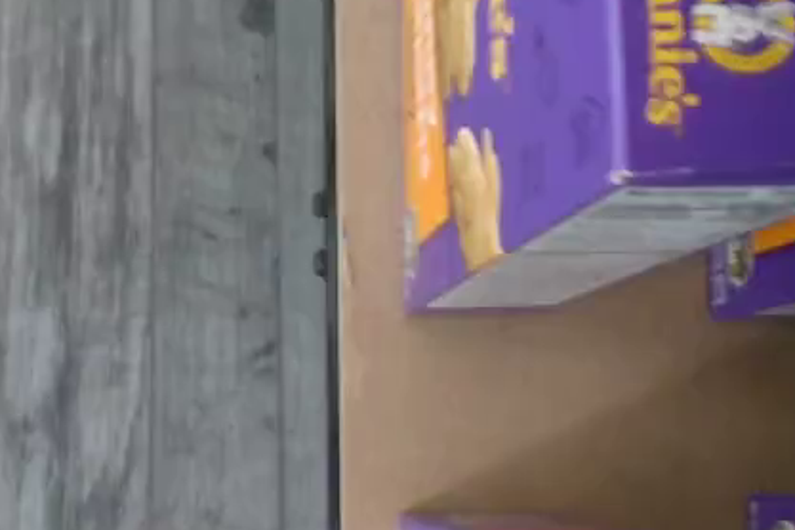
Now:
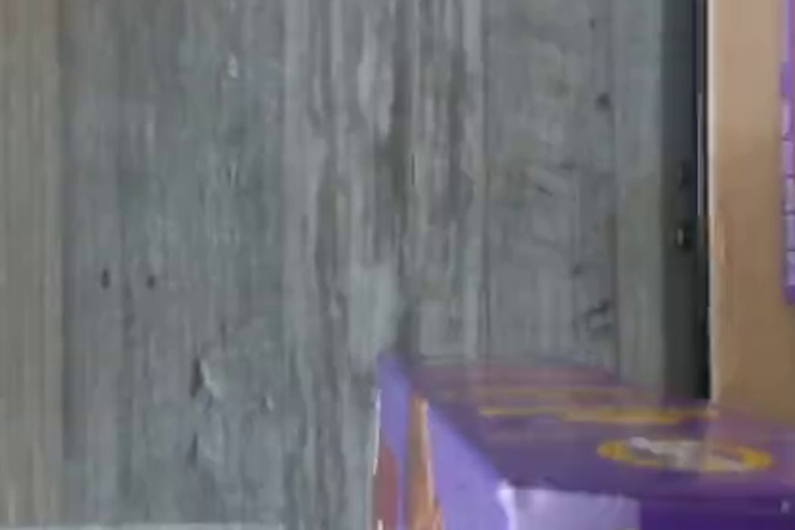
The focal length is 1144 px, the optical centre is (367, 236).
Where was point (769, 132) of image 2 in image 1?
[388, 167]
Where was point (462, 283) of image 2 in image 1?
[126, 327]
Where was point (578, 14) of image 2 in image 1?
[244, 71]
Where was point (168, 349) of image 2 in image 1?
out of view
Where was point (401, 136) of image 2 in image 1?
[67, 182]
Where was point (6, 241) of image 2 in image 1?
out of view
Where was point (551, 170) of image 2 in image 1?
[218, 216]
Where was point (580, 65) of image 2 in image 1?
[246, 118]
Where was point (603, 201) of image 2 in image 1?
[268, 247]
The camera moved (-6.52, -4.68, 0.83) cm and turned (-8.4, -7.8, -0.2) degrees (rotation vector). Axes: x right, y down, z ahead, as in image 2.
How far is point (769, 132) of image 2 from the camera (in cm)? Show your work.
Same point in image 1: (388, 167)
Lens distortion: small
With the camera's turn undone = (388, 167) rotated by (8.4, 7.8, 0.2) degrees = (548, -6)
Parallax in x = 548 - 769 = -221 px
Pixels from centre = 548 - 367 = 181 px
Depth = (focal length * move right - pixels from centre * move ahead) / parallax = (1144 * (-6.52) - 181 * 0.83) / (-221) = (-7458.88 - 150.23) / (-221) = -7609.11 / (-221) = 34.4 cm
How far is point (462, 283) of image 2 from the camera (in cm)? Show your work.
Same point in image 1: (126, 327)
Lens distortion: small
With the camera's turn undone = (126, 327) rotated by (8.4, 7.8, 0.2) degrees = (285, 158)
Parallax in x = 285 - 462 = -177 px
Pixels from centre = 285 - 367 = -82 px
Depth = (focal length * move right - pixels from centre * move ahead) / parallax = (1144 * (-6.52) - (-82) * 0.83) / (-177) = (-7458.88 - (-68.06)) / (-177) = -7390.82 / (-177) = 41.8 cm
